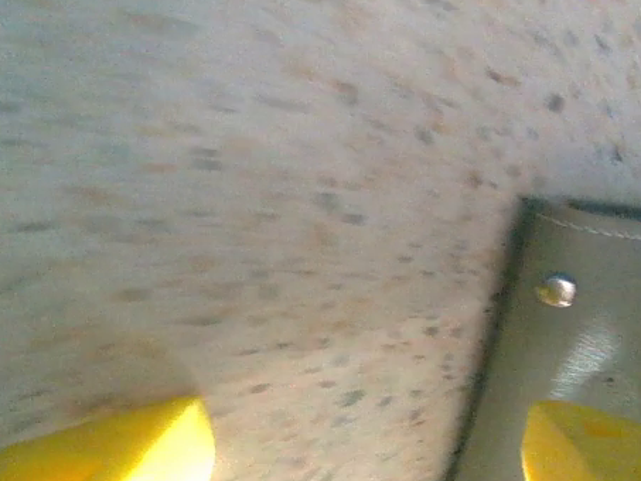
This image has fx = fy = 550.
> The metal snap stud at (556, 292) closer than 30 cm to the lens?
yes
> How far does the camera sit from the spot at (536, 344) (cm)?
10.9 cm
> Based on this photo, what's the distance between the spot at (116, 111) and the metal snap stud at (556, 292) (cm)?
8.4 cm
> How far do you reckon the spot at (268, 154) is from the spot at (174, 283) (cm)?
2.5 cm
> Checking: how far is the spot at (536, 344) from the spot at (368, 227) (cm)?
4.4 cm
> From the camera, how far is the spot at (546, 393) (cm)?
11.1 cm
